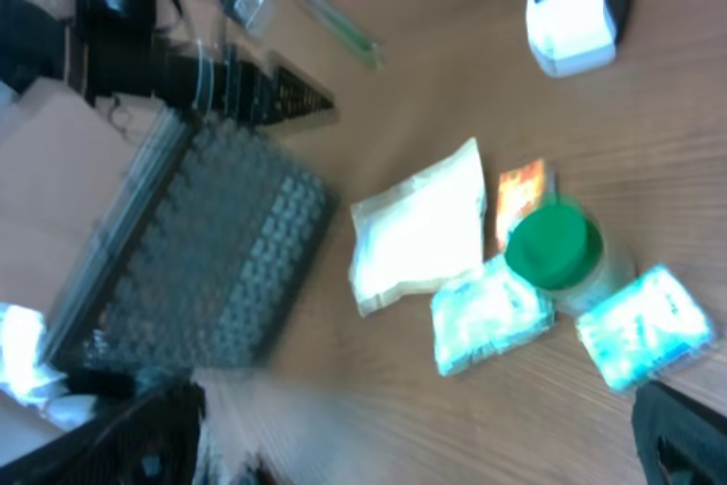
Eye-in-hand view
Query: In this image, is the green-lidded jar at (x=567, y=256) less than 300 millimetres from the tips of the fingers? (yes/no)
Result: Yes
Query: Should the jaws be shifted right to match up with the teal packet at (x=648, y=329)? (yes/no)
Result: Yes
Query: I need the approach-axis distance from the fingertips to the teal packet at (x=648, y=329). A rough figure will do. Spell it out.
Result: One hundred sixty-five millimetres
